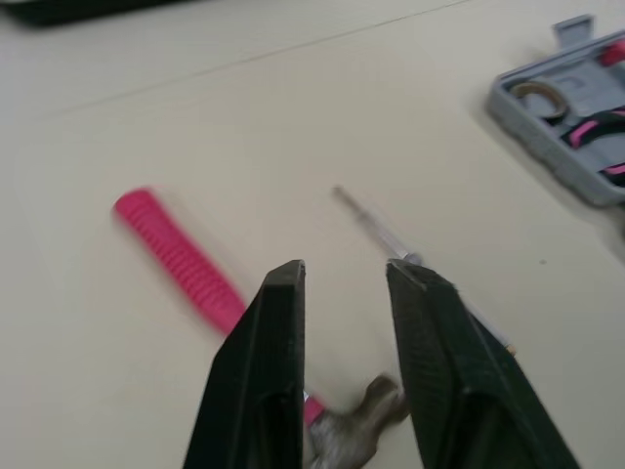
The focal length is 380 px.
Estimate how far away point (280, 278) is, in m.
0.079
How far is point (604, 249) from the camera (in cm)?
23.6
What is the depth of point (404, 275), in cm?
8.2
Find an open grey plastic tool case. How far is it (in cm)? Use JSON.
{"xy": [547, 132], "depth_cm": 26.1}
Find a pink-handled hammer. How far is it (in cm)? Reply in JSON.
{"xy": [186, 266], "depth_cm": 20.0}
